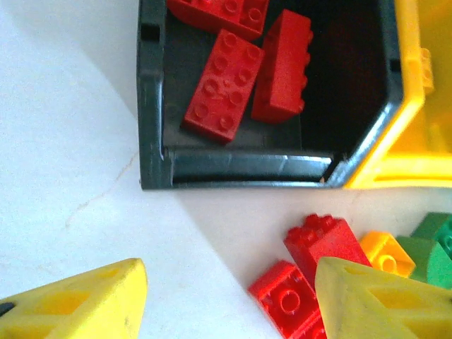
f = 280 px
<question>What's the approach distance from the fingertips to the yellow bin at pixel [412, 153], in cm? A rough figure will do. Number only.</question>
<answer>9</answer>
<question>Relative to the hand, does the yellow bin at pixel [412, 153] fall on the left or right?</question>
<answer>right</answer>
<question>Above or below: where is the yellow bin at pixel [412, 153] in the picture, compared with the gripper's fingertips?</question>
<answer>above</answer>
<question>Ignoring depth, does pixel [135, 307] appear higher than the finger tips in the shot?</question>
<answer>no</answer>
